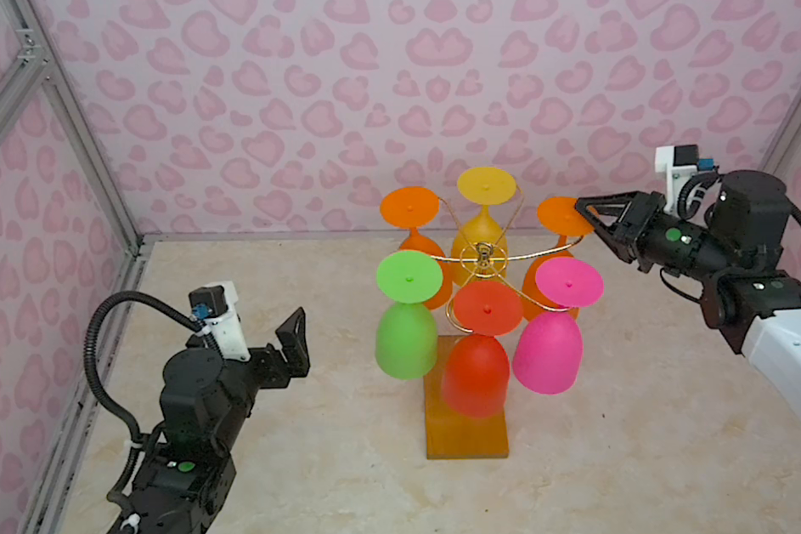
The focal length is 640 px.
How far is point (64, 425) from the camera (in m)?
1.031
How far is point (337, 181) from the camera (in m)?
1.172
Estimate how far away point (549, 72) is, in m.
1.017
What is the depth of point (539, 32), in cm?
96.5
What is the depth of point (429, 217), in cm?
78.8
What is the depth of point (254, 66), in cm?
100.0
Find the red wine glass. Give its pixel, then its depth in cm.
(477, 364), 74.0 cm
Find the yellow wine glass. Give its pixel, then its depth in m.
(480, 252), 0.755 m
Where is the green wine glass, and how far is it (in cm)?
(407, 325), 77.1 cm
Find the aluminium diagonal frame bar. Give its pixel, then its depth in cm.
(20, 75), 88.8 cm
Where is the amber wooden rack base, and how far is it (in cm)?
(448, 433), 94.1 cm
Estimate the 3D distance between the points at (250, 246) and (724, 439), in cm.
87.7
